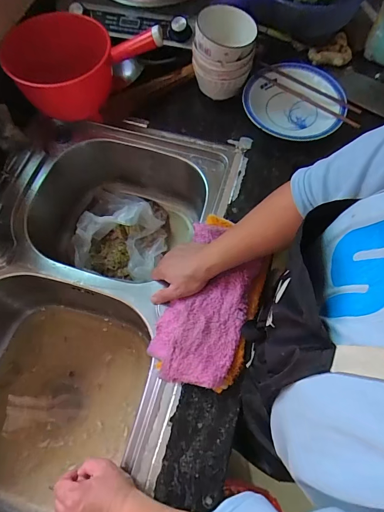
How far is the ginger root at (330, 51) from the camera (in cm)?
74.0
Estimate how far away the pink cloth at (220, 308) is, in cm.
53.0
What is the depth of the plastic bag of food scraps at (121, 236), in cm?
72.9
